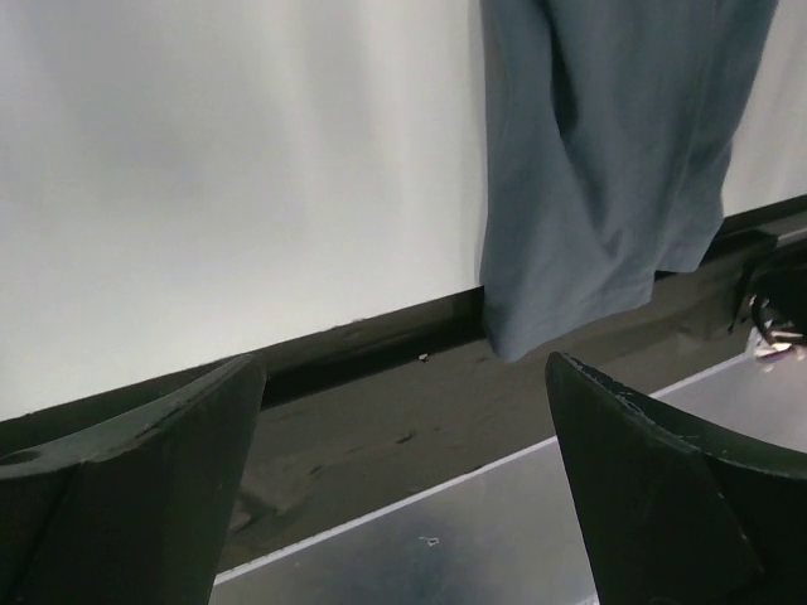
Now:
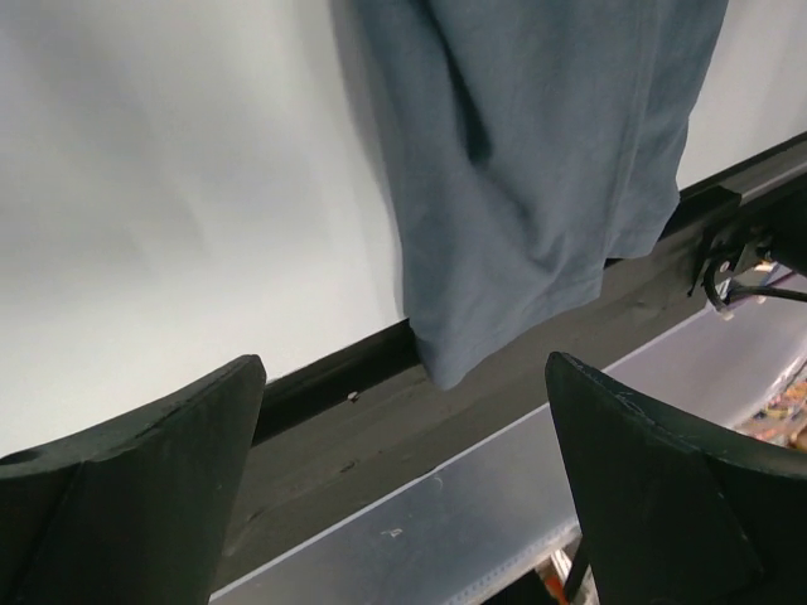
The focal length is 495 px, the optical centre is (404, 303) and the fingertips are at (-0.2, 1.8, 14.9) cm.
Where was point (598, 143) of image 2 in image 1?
[659, 139]
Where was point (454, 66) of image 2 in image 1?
[555, 32]
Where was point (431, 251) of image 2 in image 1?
[518, 205]
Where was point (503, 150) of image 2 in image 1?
[587, 121]
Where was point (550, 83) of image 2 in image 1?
[627, 70]
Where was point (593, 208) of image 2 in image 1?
[649, 207]
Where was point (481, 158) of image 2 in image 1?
[567, 127]
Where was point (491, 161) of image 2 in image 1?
[575, 133]
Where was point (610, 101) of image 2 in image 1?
[672, 102]
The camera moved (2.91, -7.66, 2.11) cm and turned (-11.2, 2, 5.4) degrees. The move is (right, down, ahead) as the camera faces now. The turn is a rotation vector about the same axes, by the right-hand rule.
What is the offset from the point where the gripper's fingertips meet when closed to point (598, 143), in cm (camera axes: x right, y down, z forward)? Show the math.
In image 1: (659, 139)
Lens distortion: small
Without the rotation = (659, 139) rotated by (11.2, -2, -5.4) degrees = (638, 1)
Disparity in y = 1 - 143 = -142 px
Pixels from centre = 1 - 303 = -302 px
Depth = (focal length · move down - pixels from centre · move ahead) / disparity = (495 · (-7.66) - (-302) · 2.11) / (-142) = (-3791.7 - (-637.22)) / (-142) = -3154.48 / (-142) = 22.2 cm
Right of the camera = (x - centre x) · depth / focal length = (598 - 404) · 22.2 / 495 = 8.7 cm
Down from the camera = (y - centre y) · depth / focal length = (143 - 303) · 22.2 / 495 = -7.2 cm
Offset = (right, down, depth) - fingertips = (8.7, -7.2, 22.2) - (-0.2, 1.8, 14.9) = (8.9, -9.0, 7.3) cm
If I closed now, would that point be between the fingertips? no
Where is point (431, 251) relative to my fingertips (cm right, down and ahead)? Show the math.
In image 1: (518, 205)
Lens distortion: small
Without the rotation = (518, 205) rotated by (11.2, -2, -5.4) degrees = (492, 90)
Disparity in y = 90 - 251 = -161 px
Pixels from centre = 90 - 303 = -213 px
Depth = (focal length · move down - pixels from centre · move ahead) / disparity = (495 · (-7.66) - (-213) · 2.11) / (-161) = (-3791.7 - (-449.43)) / (-161) = -3342.27 / (-161) = 20.8 cm
Right of the camera = (x - centre x) · depth / focal length = (431 - 404) · 20.8 / 495 = 1.1 cm
Down from the camera = (y - centre y) · depth / focal length = (251 - 303) · 20.8 / 495 = -2.2 cm
Offset = (right, down, depth) - fingertips = (1.1, -2.2, 20.8) - (-0.2, 1.8, 14.9) = (1.3, -4.0, 5.9) cm
If I closed now, would that point be between the fingertips? no
